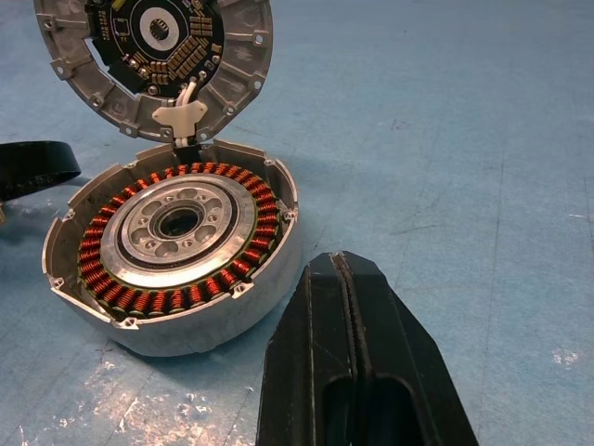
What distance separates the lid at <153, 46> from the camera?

15.7 cm

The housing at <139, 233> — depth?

14.4 cm

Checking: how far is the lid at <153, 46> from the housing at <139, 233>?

8.1 cm

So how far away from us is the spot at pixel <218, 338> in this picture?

12.3 cm

